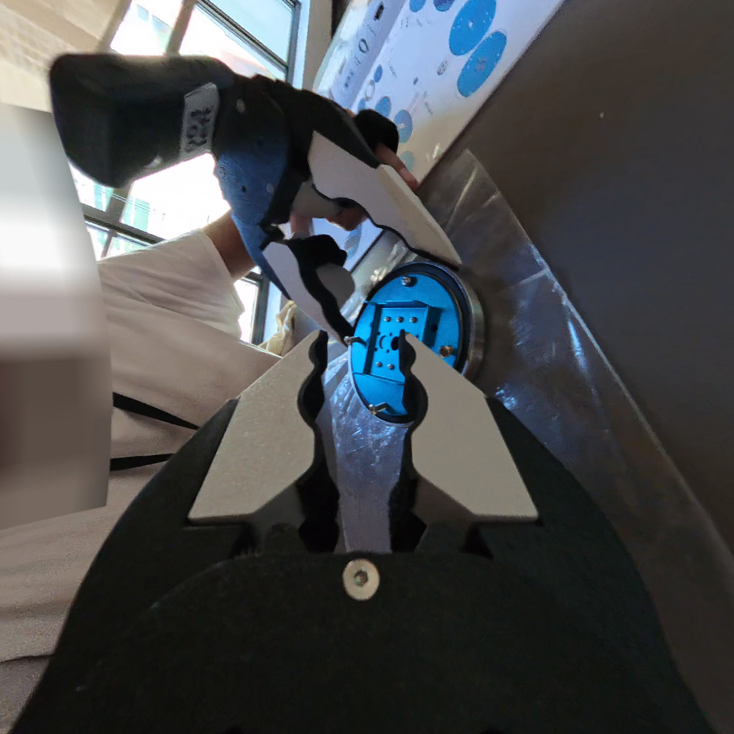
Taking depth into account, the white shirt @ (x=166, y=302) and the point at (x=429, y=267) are 36.9 centimetres apart.
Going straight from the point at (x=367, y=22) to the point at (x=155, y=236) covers 226.4 centimetres.
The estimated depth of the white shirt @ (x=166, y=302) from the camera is 39.4 centimetres.
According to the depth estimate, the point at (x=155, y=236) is 202.9 centimetres from the camera.
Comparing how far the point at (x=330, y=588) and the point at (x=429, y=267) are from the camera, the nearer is the point at (x=330, y=588).
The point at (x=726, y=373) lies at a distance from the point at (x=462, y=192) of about 14.7 centimetres.
